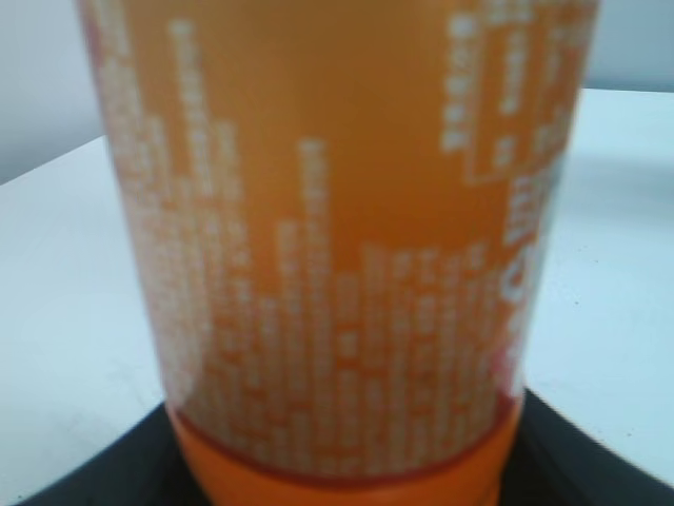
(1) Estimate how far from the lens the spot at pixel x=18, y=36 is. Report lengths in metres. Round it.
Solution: About 0.45 m.
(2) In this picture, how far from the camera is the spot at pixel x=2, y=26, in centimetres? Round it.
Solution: About 43 cm.
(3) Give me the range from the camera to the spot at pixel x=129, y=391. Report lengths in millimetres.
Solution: About 214 mm.
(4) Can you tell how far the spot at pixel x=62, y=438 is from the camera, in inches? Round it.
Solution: About 8 in.
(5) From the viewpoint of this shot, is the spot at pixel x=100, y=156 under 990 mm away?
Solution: Yes.
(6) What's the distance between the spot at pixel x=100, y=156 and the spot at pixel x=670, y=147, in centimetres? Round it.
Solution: About 45 cm.
